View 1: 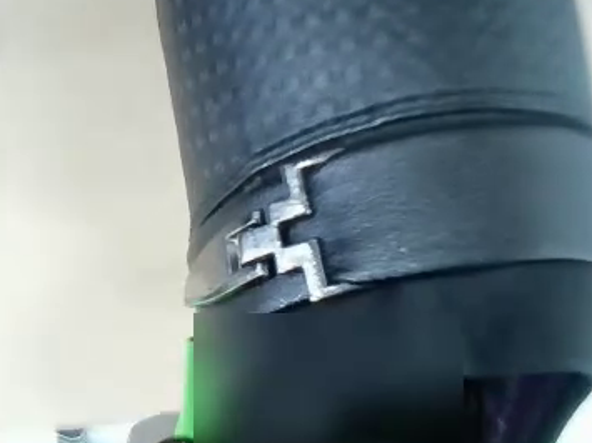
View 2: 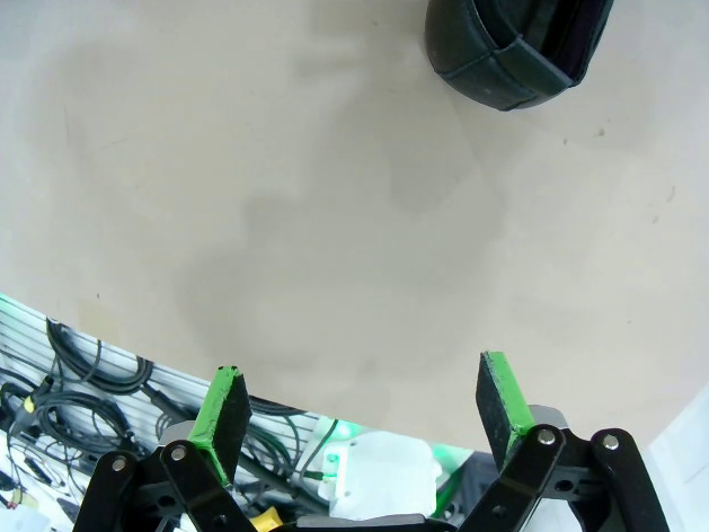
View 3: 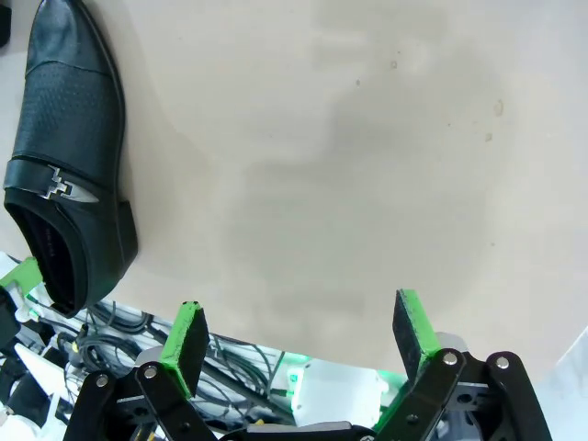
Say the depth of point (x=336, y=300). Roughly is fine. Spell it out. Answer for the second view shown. Twenty-eight centimetres
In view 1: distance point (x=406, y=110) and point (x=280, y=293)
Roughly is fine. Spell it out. Three centimetres
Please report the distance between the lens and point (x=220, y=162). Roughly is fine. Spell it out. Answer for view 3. Twenty-five centimetres
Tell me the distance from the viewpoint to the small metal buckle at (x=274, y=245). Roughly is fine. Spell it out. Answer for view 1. Ten centimetres
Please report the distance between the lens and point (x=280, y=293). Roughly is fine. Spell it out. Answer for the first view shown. Ten centimetres
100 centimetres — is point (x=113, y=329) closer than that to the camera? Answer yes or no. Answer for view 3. Yes
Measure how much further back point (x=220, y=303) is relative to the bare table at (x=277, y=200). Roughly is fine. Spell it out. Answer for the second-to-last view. Four centimetres
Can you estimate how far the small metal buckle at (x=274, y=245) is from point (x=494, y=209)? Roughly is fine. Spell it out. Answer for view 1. Four centimetres
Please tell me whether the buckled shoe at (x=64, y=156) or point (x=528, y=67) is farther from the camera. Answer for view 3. The buckled shoe at (x=64, y=156)
